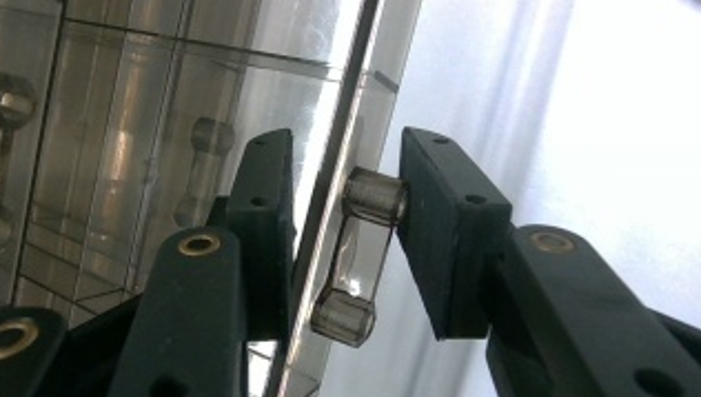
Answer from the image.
Input: How far is the point at x=617, y=123 from where the picture was taken?
Output: 0.131 metres
Input: Estimate the camera's range to the point at x=580, y=9.
Output: 0.133 metres
Input: Compute the depth of the point at x=242, y=211 in camera coordinates.
Output: 0.078 metres
